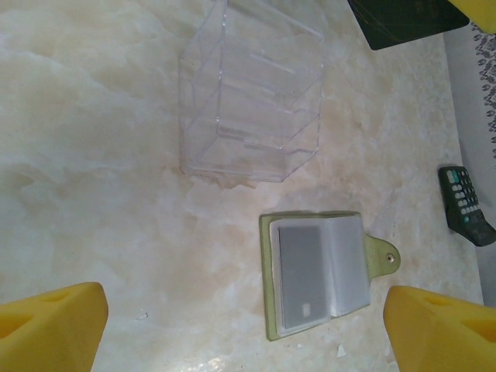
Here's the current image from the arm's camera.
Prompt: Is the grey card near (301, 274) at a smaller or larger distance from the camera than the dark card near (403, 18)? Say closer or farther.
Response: farther

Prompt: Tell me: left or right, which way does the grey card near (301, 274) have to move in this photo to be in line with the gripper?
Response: left

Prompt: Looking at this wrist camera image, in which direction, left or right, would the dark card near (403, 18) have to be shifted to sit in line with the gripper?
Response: left

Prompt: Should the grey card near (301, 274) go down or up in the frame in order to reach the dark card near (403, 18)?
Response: up

